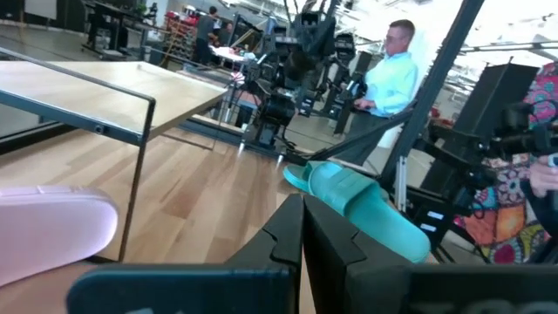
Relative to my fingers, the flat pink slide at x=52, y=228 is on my left.
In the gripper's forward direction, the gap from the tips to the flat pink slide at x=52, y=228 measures 0.093 m.
